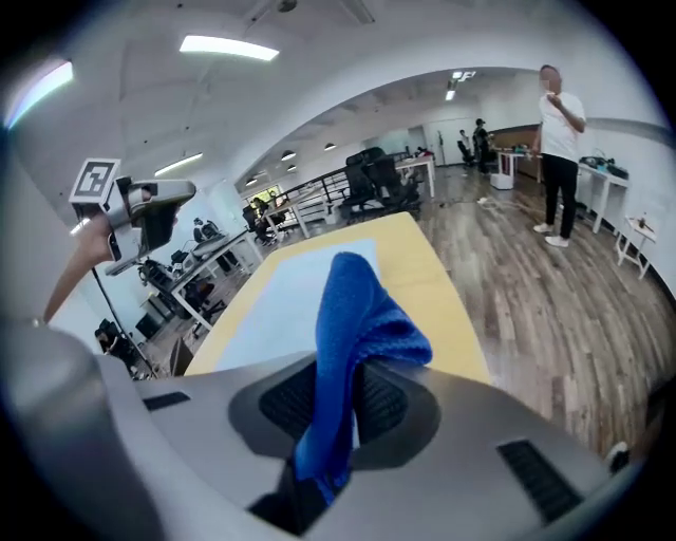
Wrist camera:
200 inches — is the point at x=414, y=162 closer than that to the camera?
Yes
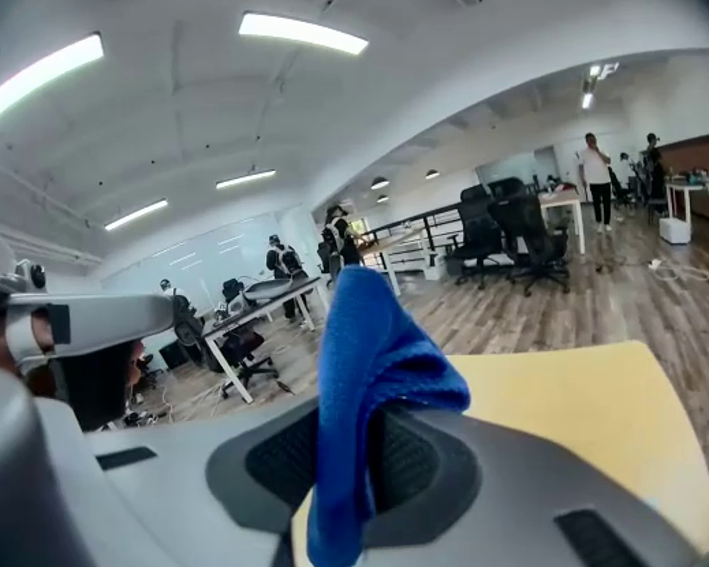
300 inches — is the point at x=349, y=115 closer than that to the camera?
Yes
